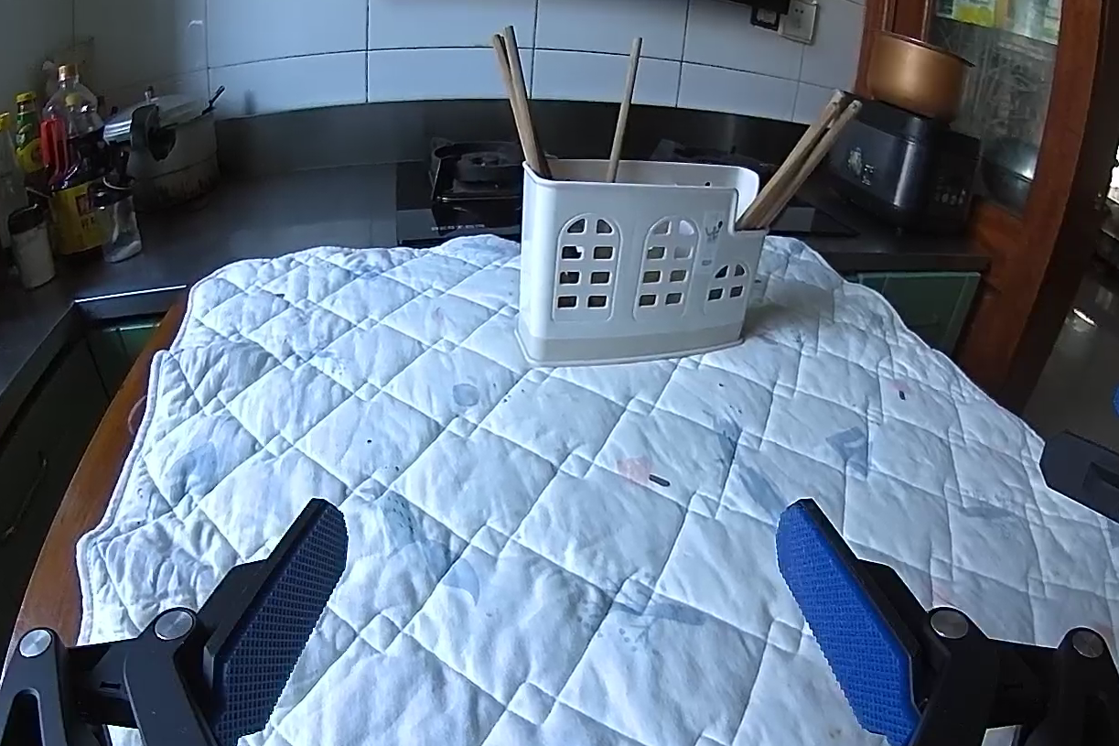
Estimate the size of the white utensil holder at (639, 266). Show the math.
Physical span ≈ 15.7 cm
Edges: (640, 360), (644, 161)
Span in pixels = sqrt((644 - 640)^2 + (360 - 161)^2) = 199 px
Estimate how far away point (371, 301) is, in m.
0.492
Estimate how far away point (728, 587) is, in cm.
26.1
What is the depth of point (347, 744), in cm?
17.6
